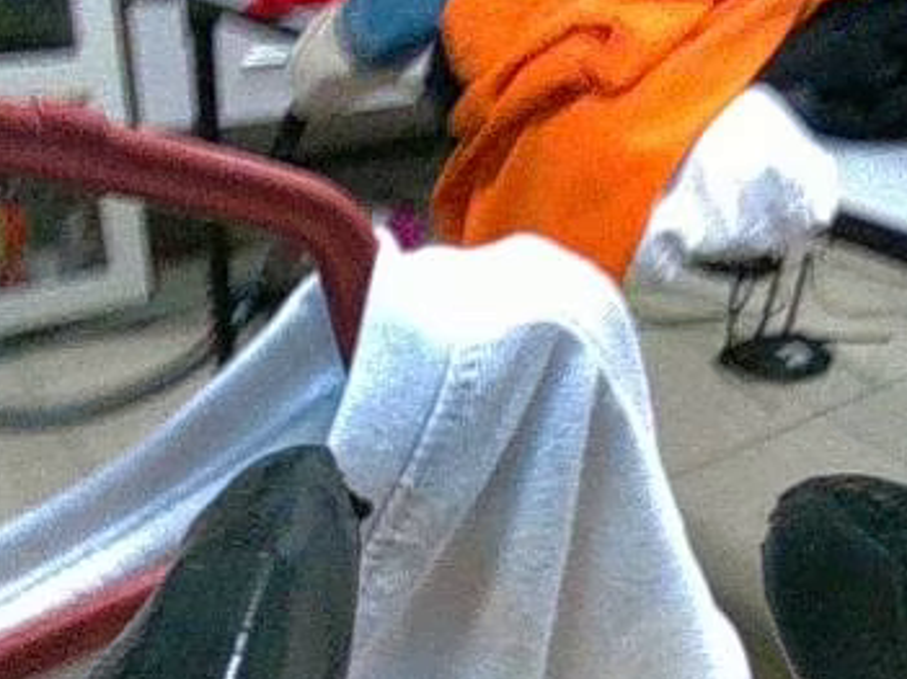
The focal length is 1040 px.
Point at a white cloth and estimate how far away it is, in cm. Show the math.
Pixel: (758, 187)
Opposite edges: (658, 285), (808, 135)
Size in pixels = √((808 - 658)² + (285 - 135)²) = 212 px
Real size ≈ 12.0 cm
Depth = focal length × real size / size in pixels = 1040 × 12.0 / 212 = 58.9 cm
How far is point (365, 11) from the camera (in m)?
0.78
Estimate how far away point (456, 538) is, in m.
0.14
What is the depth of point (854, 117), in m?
0.65
